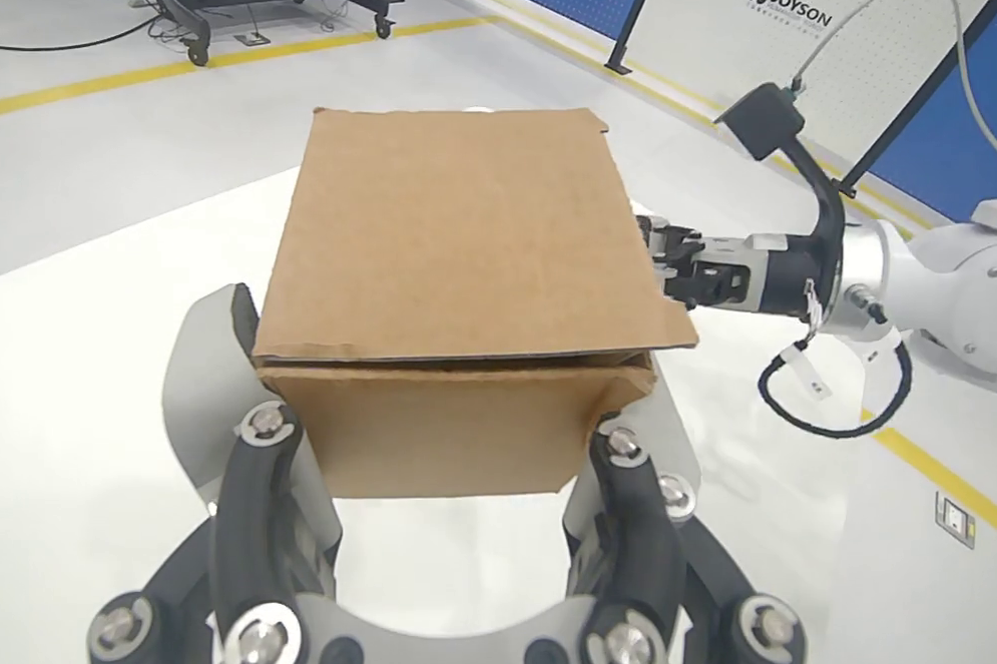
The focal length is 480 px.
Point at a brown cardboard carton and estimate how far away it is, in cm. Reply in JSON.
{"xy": [458, 257], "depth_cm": 10.3}
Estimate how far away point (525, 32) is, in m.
2.813
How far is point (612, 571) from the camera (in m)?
0.070
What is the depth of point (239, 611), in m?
0.062
